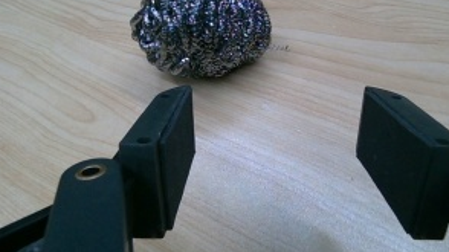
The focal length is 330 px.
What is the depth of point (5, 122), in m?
0.169
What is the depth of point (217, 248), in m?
0.125
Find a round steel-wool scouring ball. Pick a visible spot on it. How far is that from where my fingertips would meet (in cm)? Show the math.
Where the fingertips would meet: pixel (276, 118), depth ≈ 11.2 cm
Round steel-wool scouring ball: pixel (202, 22), depth ≈ 15.5 cm
Forward = object depth − fingertip depth = 15.5 − 11.2 = 4.3 cm
Right of the fingertips ≈ -3.1 cm
Down from the fingertips ≈ -4.2 cm
Distance = √(forward² + right² + down²) = √(4.3² + (-3.1)² + (-4.2)²) = 6.8 cm
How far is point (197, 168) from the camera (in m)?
0.147
